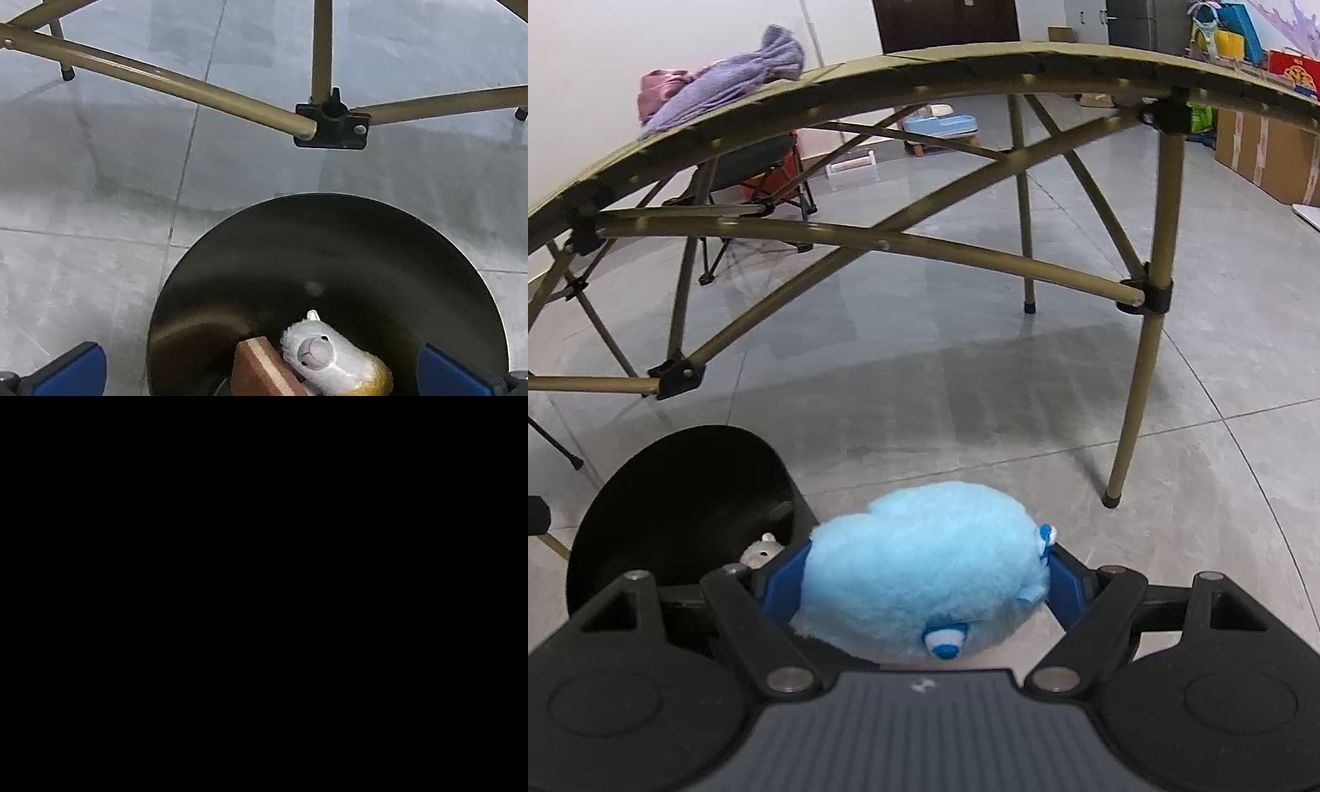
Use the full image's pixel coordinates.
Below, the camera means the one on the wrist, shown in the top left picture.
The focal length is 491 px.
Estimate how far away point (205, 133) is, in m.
0.721
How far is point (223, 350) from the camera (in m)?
0.464
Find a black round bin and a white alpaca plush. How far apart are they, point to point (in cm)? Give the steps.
Black round bin: at (331, 261), depth ≈ 38.2 cm
White alpaca plush: at (334, 365), depth ≈ 40.6 cm
Gap in the image plane ≈ 9.2 cm
Depth gap = 40.6 − 38.2 = 2.4 cm
Straight-line distance = √(gap in the image plane² + depth gap²) = √(9.2² + 2.4²) = 9.5 cm
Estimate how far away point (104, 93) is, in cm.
76.5
